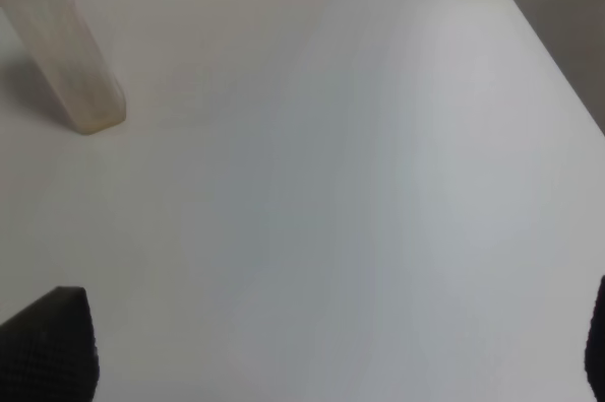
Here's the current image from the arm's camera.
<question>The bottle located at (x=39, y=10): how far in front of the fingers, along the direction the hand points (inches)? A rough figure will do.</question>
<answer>Approximately 13 inches.</answer>
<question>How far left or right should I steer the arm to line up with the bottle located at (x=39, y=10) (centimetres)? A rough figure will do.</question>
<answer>19 centimetres to the left.</answer>
